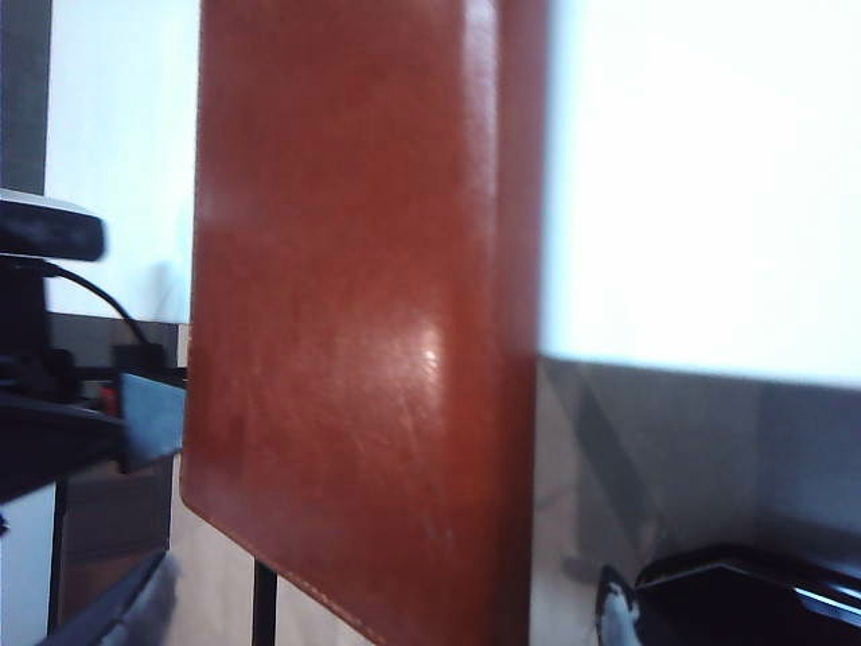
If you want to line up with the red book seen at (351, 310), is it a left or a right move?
Left.
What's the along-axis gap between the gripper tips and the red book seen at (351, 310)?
5.7 cm.
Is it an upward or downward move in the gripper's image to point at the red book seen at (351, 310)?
Up.
